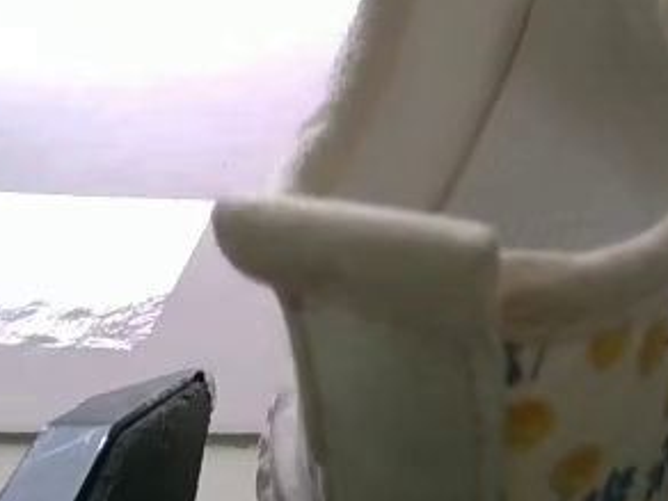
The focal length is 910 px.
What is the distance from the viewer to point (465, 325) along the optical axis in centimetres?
6.2

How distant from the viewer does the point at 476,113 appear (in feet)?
0.305

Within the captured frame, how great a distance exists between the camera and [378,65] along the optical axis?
0.291 ft

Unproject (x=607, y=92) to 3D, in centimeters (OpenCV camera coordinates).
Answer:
(2.7, -1.5, 8.8)

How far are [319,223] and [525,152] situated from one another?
0.106 ft

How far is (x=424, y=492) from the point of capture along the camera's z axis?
0.074m

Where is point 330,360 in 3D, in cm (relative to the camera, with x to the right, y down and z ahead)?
(0.0, 0.8, 6.9)

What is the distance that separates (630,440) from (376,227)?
3.0cm

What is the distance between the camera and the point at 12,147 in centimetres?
25.4

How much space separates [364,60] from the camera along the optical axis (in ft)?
0.290

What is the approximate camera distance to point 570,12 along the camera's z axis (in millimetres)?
94

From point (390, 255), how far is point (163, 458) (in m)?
0.040

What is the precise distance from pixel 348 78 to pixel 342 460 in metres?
0.036

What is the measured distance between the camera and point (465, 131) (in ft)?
0.302

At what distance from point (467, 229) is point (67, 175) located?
197 mm

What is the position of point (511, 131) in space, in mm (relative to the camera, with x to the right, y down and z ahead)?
(18, -12, 90)

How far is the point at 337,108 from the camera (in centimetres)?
8.7

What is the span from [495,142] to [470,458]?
1.36 inches
